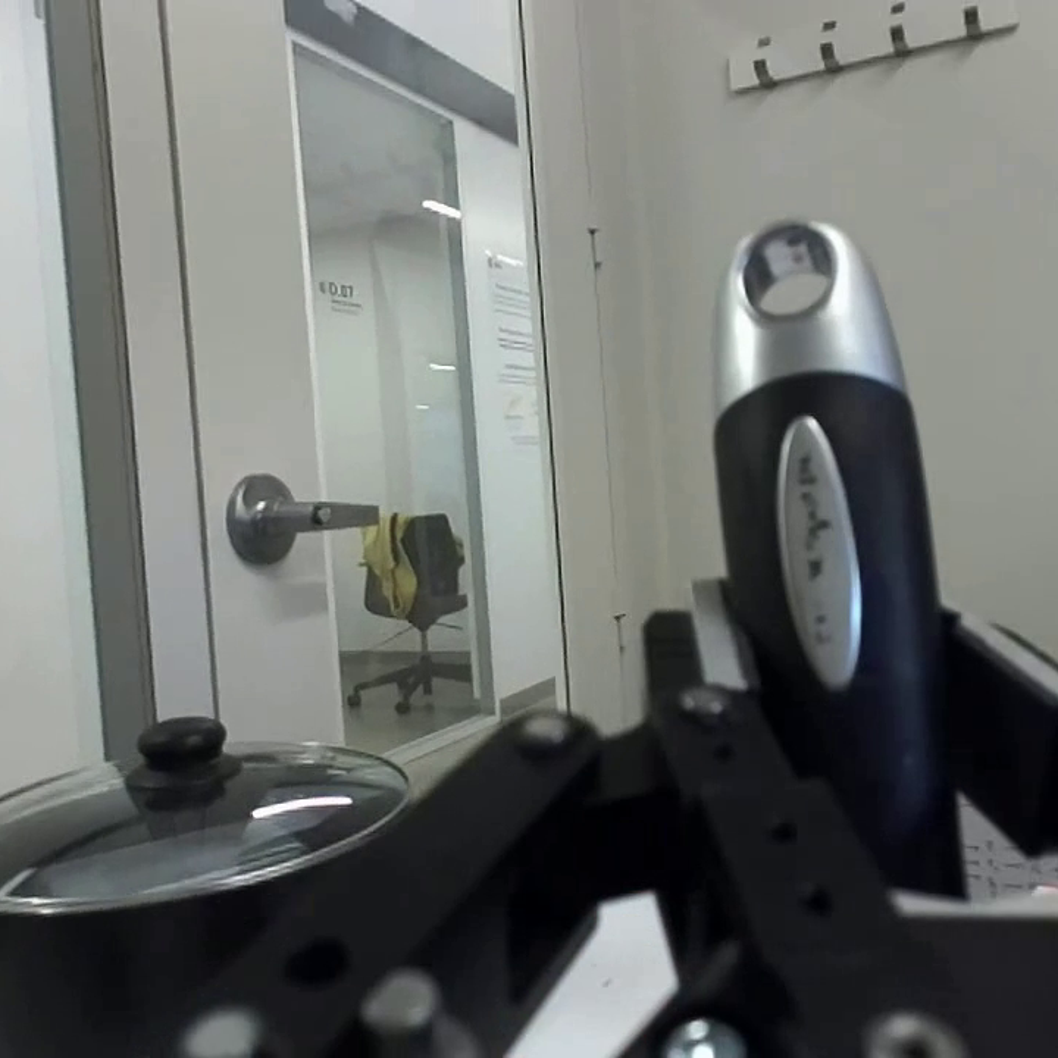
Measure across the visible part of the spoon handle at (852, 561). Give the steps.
True size ≈ 2.8 cm
Edges: (728, 577), (932, 551)
Size in pixels = √((932 - 728)² + (577 - 551)²) = 206 px
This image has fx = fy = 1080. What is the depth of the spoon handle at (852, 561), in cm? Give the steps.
Depth = focal length × true size / size in pixels = 1080 × 2.8 / 206 = 14.7 cm
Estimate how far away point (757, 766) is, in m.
0.115
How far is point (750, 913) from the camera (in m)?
0.090
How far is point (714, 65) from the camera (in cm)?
186.2
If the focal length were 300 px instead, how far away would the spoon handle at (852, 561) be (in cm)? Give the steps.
Depth = focal length × true size / size in pixels = 300 × 2.8 / 206 = 4.1 cm
